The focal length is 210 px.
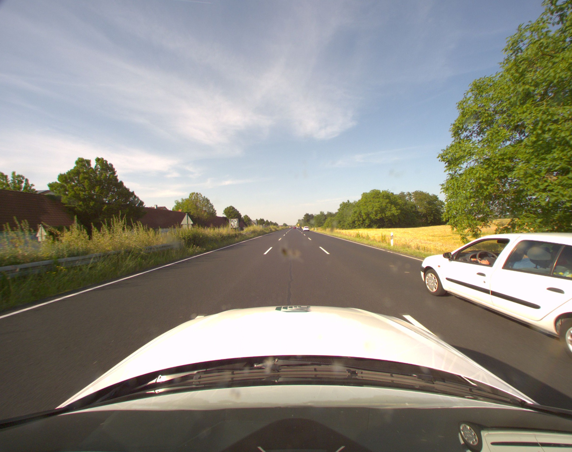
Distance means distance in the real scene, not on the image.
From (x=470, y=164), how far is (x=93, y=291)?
41.4 feet

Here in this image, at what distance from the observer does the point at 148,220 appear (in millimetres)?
39336

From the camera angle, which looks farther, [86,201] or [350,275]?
[86,201]

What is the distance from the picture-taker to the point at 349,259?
9.45 meters

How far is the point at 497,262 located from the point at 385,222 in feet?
200

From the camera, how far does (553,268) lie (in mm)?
2781

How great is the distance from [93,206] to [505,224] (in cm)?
3668

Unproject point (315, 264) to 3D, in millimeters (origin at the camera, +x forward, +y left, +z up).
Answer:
(8397, -977, -1532)

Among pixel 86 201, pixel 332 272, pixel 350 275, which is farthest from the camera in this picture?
pixel 86 201

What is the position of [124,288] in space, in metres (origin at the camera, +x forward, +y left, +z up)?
(5.50, 4.26, -1.60)

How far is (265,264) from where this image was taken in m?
8.63

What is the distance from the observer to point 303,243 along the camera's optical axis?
1903cm

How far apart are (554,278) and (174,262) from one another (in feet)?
34.8

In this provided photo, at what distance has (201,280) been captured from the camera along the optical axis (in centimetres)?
610

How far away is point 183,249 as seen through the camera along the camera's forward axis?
1247 centimetres

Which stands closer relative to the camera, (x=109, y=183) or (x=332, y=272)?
(x=332, y=272)

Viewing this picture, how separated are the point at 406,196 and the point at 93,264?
8401cm

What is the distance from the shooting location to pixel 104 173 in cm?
2765

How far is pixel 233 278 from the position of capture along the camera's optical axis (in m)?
6.35

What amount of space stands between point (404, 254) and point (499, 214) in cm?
455

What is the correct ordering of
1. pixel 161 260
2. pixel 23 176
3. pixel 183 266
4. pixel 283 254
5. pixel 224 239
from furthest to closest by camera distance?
pixel 23 176, pixel 224 239, pixel 283 254, pixel 161 260, pixel 183 266

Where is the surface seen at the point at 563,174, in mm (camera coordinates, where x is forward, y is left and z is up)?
(5838, -7471, 1361)

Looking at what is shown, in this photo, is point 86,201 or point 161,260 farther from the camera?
point 86,201
